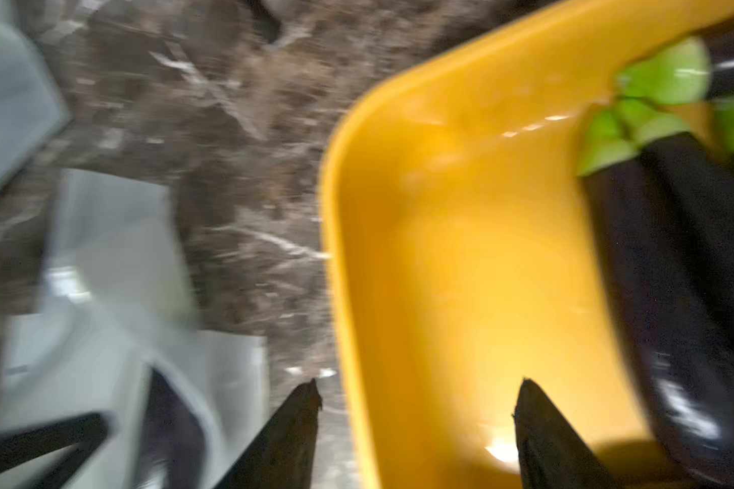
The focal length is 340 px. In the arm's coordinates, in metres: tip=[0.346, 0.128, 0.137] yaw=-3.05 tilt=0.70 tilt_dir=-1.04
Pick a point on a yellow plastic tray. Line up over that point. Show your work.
Yellow plastic tray: at (467, 295)
Going straight down, the gripper lands at: (478, 325)
Error right in the image ≈ -0.007 m
Error up in the image ≈ 0.017 m
Image right, in the arm's axes = (cos(yaw), sin(yaw)) = (cos(-3.05), sin(-3.05)) = (-0.996, -0.091)
Image up, in the arm's axes = (-sin(yaw), cos(yaw)) = (0.091, -0.996)
Move = error right · image right + error up · image up = -0.007 · (-0.996, -0.091) + 0.017 · (0.091, -0.996) = (0.009, -0.016) m
New position = tip + move = (0.346, 0.128) + (0.009, -0.016) = (0.355, 0.112) m
Distance to move = √(0.009² + (-0.016)²) = 0.018 m
Lined up before moving (within 0.02 m)? 0.018 < 0.02, so yes
